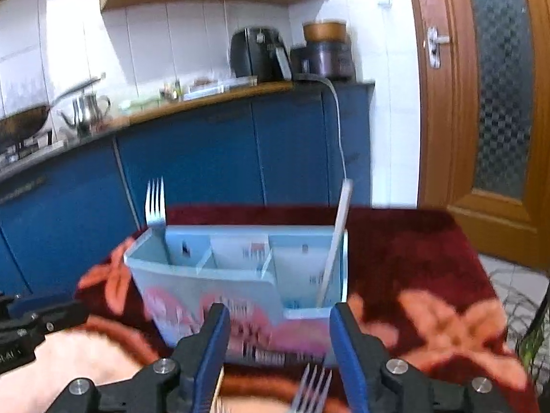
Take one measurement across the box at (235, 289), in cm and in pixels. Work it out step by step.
Actual size: about 12.4 cm
Edge pixels: (235, 226), (235, 361)
Size in pixels = 361 - 226 = 135 px
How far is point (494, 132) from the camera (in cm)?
94.2
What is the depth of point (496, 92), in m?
0.85
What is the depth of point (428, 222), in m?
0.43
